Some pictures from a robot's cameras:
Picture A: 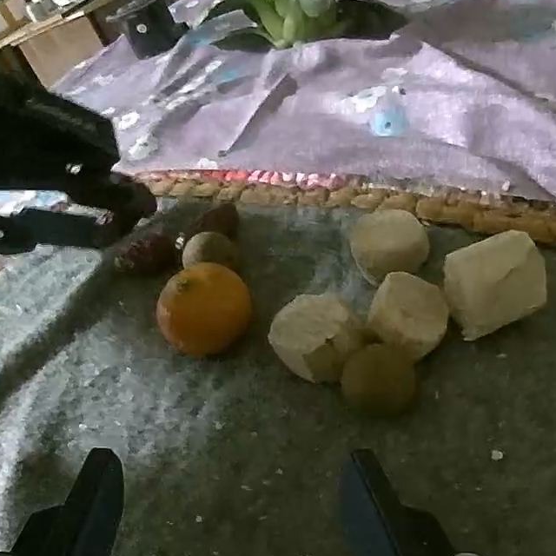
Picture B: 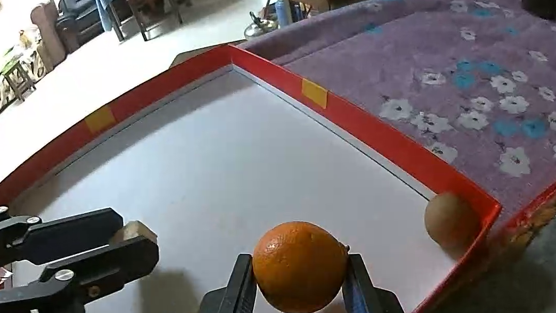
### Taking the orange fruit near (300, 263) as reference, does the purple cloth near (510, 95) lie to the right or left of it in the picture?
right

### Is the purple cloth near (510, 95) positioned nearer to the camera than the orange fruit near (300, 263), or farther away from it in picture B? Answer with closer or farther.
farther

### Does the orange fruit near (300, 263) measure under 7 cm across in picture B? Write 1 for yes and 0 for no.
1

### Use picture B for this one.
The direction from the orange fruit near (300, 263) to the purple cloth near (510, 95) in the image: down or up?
up

